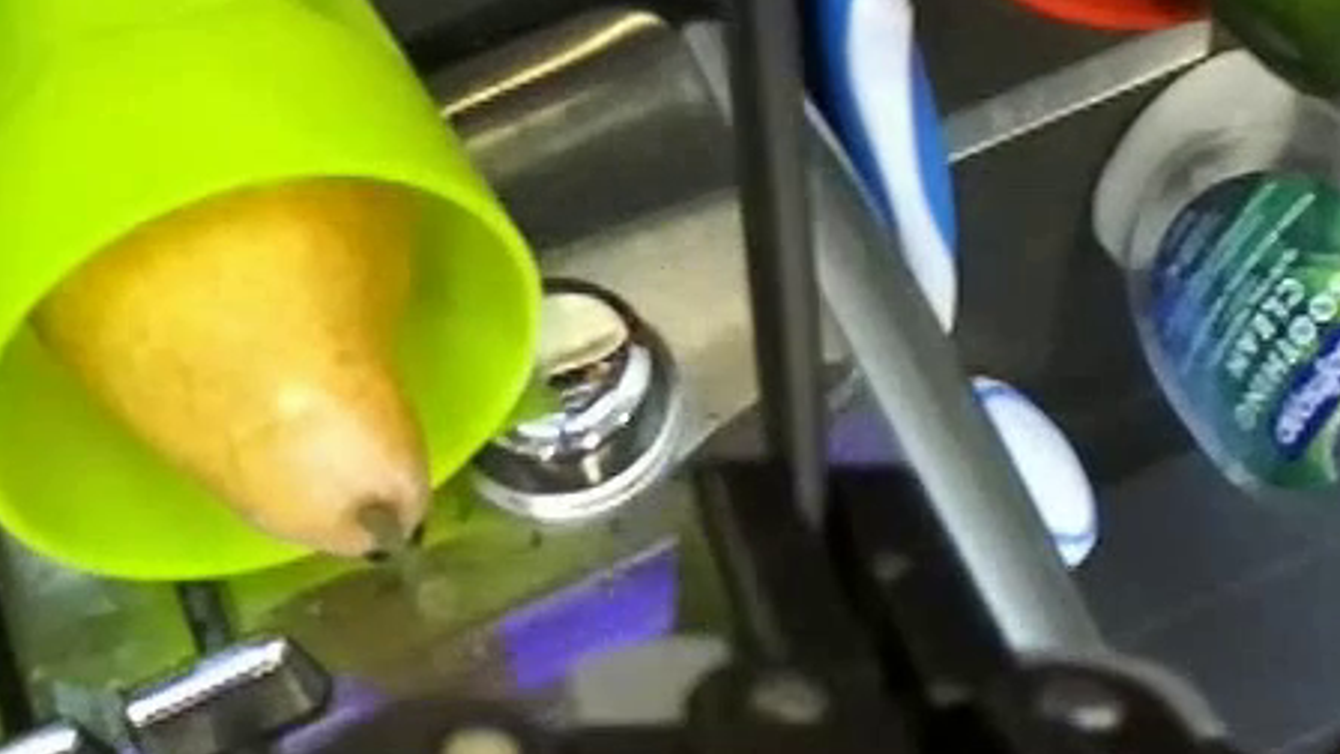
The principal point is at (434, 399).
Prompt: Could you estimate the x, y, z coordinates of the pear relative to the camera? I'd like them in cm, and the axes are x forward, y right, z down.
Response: 29.2, -2.8, -0.9

